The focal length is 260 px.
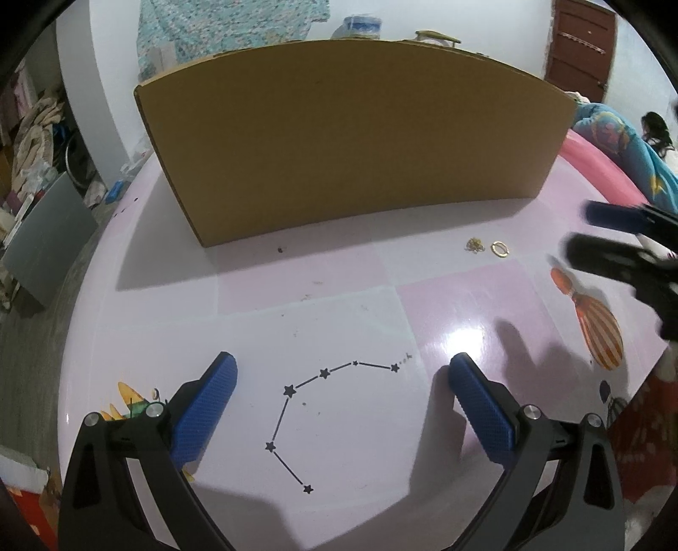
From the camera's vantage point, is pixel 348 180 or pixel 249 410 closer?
pixel 249 410

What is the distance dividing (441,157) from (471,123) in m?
0.030

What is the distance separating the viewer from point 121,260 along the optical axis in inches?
6.06

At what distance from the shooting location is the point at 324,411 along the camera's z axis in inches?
4.05

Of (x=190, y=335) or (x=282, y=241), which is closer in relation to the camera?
(x=190, y=335)

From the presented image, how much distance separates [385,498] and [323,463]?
0.031 m

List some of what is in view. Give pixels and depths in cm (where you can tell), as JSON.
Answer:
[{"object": "cardboard box", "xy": [352, 140], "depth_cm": 11.9}, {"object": "tabletop", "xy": [339, 322], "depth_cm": 12.7}, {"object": "ring", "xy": [499, 248]}, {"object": "small gold trinket", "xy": [475, 246], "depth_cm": 15.5}]

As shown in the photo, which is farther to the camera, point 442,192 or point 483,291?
point 442,192

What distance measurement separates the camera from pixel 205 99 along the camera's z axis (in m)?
0.081

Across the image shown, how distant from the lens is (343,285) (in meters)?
0.139

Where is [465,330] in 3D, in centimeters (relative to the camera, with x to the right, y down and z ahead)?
(6.6, 2.3, 12.2)

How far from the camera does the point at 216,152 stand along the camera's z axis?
10.5cm

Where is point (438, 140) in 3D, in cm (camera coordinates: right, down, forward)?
(5.9, -8.5, 12.8)

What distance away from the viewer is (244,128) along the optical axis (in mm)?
100

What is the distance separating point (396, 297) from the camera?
0.440ft

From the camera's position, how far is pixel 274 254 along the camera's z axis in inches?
5.98

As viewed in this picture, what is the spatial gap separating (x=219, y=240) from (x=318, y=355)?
3.86 inches

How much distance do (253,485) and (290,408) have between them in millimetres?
40
